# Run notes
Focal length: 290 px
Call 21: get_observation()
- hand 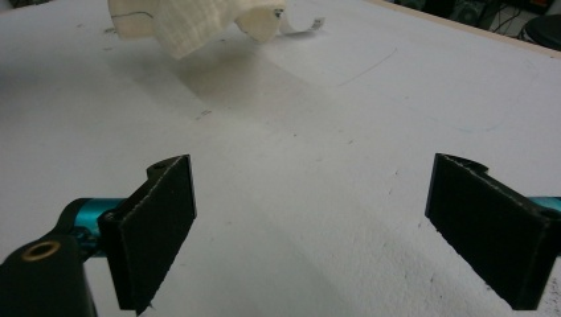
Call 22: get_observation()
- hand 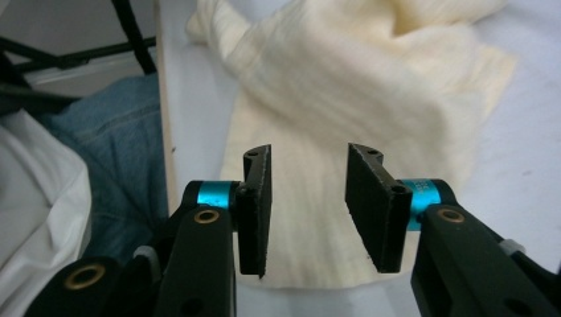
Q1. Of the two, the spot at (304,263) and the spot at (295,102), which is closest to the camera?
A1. The spot at (304,263), I think.

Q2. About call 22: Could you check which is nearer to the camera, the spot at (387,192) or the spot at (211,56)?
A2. Going with the spot at (387,192).

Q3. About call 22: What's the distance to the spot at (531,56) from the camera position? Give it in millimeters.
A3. Roughly 210 mm.

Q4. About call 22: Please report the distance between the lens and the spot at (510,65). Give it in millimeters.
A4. Roughly 207 mm.

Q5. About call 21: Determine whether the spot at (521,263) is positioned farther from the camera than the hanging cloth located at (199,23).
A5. No

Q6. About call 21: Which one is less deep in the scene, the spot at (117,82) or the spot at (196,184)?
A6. The spot at (196,184) is nearer the lens.

